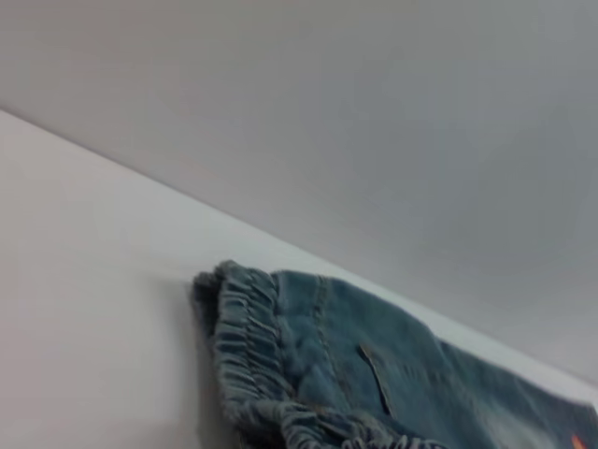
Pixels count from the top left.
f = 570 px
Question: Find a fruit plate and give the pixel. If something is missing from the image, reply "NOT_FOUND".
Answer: NOT_FOUND

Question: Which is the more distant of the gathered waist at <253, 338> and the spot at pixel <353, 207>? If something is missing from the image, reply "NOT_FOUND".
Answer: spot at pixel <353, 207>

